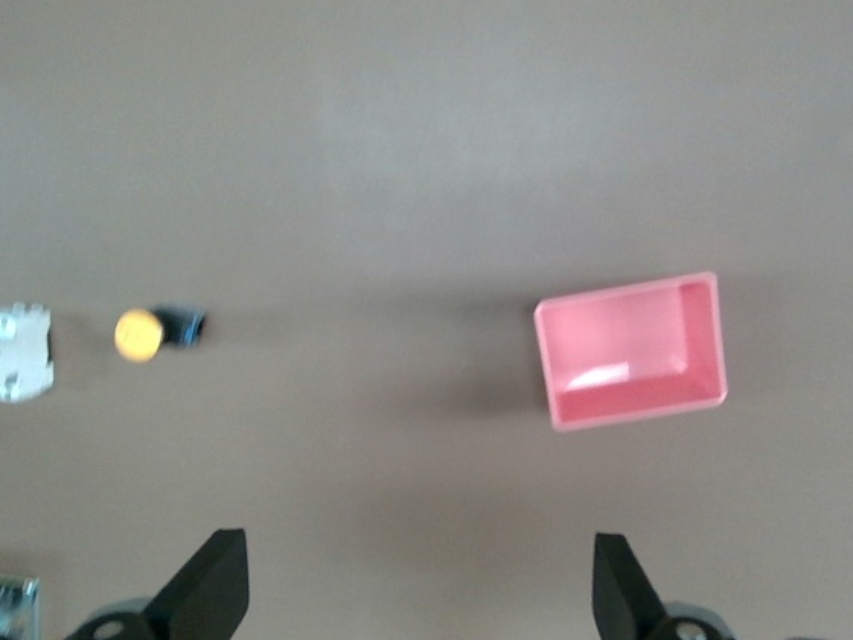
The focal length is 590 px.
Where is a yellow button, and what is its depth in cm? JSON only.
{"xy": [137, 337], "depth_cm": 48.7}
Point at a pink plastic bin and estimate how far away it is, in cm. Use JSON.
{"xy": [632, 352], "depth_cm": 54.7}
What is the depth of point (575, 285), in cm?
53.8
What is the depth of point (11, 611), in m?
0.62
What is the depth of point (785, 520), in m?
0.58
